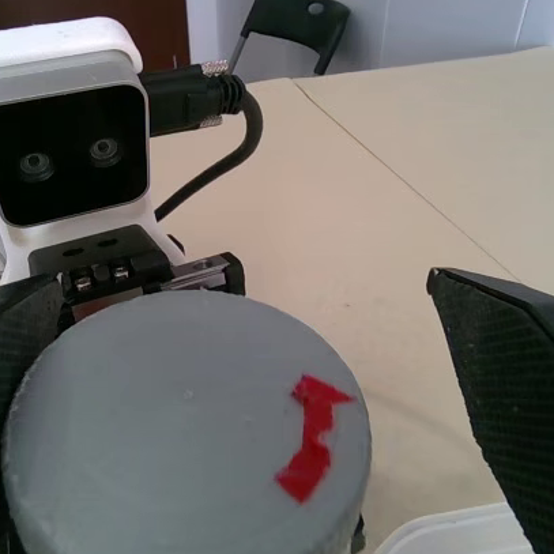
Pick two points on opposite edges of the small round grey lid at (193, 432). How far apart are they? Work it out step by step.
Actual size ≈ 4.6 cm
Endpoints: (6, 432), (368, 432)
Size in pixels = 368 - 6 = 362 px
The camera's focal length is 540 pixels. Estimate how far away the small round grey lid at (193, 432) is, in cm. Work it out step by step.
Depth = focal length × actual size / size in pixels = 540 × 4.6 / 362 = 6.9 cm
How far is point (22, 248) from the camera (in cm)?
15.6
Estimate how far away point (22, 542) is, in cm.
6.0
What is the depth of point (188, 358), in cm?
7.6
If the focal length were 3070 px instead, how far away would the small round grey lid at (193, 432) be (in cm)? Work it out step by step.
Depth = focal length × actual size / size in pixels = 3070 × 4.6 / 362 = 39.0 cm
